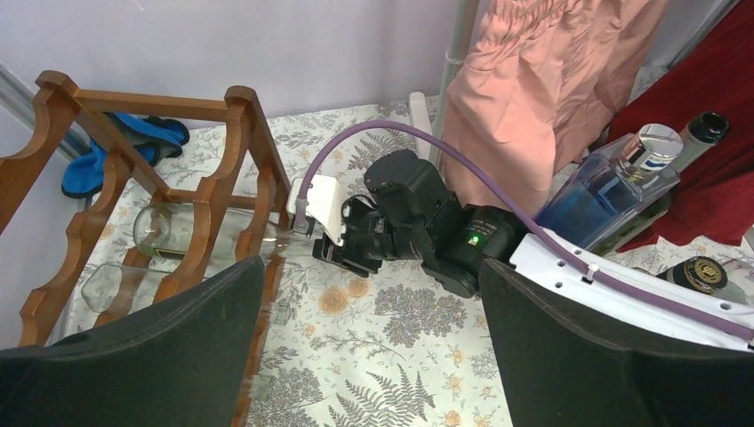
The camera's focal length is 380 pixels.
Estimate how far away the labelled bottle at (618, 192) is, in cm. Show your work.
Physical span ≈ 6.4 cm
Edge pixels: (590, 154), (634, 214)
Span in the image = √((634 - 590)² + (214 - 154)²) = 74 px
Distance from the camera = focal length · physical span / span in the image = 380 · 6.4 / 74 = 32.9 cm
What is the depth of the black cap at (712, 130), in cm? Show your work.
Physical span ≈ 2.8 cm
Edge pixels: (698, 115), (721, 139)
Span in the image = √((721 - 698)² + (139 - 115)²) = 33 px
Distance from the camera = focal length · physical span / span in the image = 380 · 2.8 / 33 = 32.2 cm
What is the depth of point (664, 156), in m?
0.29
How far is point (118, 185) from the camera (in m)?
0.49
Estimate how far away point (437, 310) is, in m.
0.55
